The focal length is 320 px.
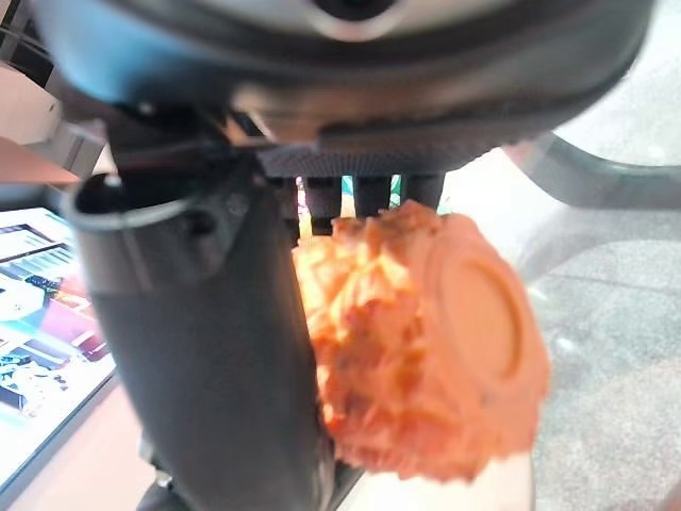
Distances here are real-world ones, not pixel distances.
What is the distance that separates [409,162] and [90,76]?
0.058 metres

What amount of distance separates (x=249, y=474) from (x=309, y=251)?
0.062m

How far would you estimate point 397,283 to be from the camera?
8.9 cm

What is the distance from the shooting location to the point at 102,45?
0.136ft

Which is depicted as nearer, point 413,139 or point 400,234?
point 413,139

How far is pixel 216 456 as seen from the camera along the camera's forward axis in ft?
0.212

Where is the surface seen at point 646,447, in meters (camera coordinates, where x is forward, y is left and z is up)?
(0.405, -0.399, -0.236)

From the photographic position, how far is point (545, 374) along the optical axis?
0.334 feet

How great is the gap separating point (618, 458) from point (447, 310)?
1.762 feet

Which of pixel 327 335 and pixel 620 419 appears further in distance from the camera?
pixel 620 419

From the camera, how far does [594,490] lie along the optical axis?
0.424 m

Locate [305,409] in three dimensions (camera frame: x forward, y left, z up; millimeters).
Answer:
(72, 7, -32)

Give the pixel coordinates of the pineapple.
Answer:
(474, 313)

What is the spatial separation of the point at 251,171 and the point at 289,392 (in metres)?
0.044

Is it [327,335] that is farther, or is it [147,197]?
[327,335]

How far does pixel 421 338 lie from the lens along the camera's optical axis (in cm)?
8.5

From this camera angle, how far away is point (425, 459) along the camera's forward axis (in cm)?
8.4

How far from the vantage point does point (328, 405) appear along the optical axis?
87mm
